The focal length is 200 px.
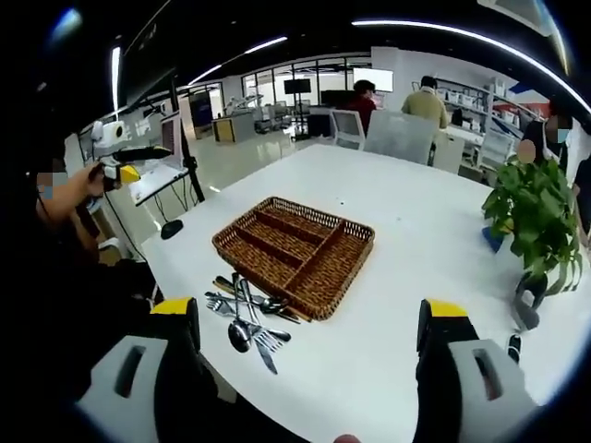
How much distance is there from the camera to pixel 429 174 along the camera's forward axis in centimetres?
82.9

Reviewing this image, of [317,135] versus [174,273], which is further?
[317,135]

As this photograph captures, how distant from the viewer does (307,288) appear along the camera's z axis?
39.6 centimetres

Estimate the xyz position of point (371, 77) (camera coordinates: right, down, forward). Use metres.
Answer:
(1.003, -2.132, 2.350)

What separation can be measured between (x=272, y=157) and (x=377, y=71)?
2474 mm

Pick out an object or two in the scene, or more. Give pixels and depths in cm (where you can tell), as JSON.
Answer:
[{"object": "white counter", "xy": [406, 231], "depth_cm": 51.9}, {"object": "brown wicker cutlery tray", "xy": [294, 253]}, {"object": "potted plant", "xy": [536, 221]}]

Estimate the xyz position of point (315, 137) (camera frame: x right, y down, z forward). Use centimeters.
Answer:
(21.4, -197.2, 469.1)

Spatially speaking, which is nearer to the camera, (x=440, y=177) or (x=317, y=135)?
(x=440, y=177)

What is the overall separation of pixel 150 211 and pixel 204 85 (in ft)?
17.837

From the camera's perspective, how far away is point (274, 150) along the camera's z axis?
13.072 feet

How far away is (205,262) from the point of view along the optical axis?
1.554ft

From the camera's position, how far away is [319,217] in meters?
0.552

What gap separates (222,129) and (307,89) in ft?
8.783

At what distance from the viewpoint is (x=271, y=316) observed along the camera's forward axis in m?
0.348

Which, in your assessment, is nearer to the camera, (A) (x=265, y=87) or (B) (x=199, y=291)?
(B) (x=199, y=291)

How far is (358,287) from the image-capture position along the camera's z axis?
389 mm

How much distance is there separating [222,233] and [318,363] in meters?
0.406

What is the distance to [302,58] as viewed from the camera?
4885mm
